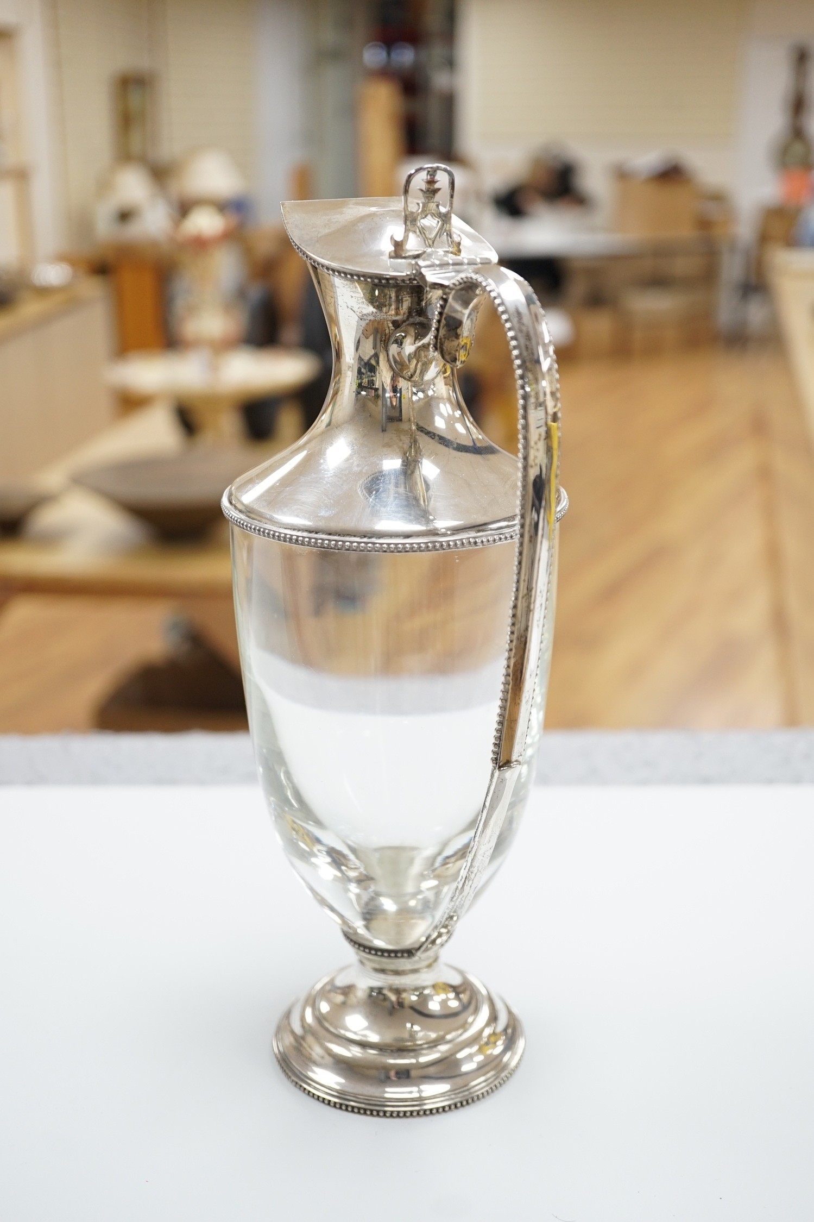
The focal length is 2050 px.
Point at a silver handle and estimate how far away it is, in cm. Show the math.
Pixel: (526, 561)
Edges: (443, 942), (516, 277)
Size in pixels = √((516 − 443)² + (942 − 277)²) = 669 px
Real size ≈ 20.3 cm
Distance = focal length × real size / size in pixels = 2050 × 20.3 / 669 = 62.2 cm
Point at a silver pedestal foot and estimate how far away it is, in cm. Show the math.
Pixel: (398, 1041)
Edges: (273, 1044), (523, 1039)
Size in pixels = √((523 − 273)² + (1044 − 1039)²) = 250 px
Real size ≈ 8.6 cm
Distance = focal length × real size / size in pixels = 2050 × 8.6 / 250 = 70.5 cm
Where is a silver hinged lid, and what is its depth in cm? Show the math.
Pixel: (386, 231)
Edges: (286, 229), (488, 243)
Size in pixels = √((488 − 286)² + (243 − 229)²) = 202 px
Real size ≈ 6.5 cm
Distance = focal length × real size / size in pixels = 2050 × 6.5 / 202 = 66.0 cm
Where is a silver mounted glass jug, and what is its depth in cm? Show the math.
Pixel: (399, 641)
Edges: (392, 1111), (414, 173)
Size in pixels = √((414 − 392)² + (1111 − 173)²) = 938 px
Real size ≈ 30.4 cm
Distance = focal length × real size / size in pixels = 2050 × 30.4 / 938 = 66.4 cm
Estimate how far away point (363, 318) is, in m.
0.66
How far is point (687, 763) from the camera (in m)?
0.96
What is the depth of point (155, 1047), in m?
0.71
